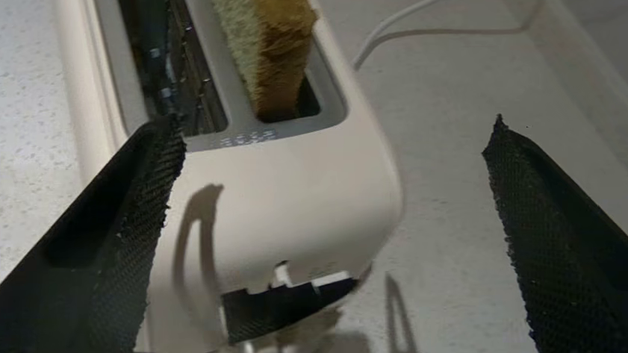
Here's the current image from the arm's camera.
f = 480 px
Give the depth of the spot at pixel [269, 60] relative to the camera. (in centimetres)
16.5cm

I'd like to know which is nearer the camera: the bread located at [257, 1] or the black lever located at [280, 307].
the bread

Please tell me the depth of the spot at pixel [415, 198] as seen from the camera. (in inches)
16.3in

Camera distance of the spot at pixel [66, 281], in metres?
0.072m

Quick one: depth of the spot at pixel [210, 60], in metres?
0.201m

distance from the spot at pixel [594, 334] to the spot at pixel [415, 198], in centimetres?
33.8cm

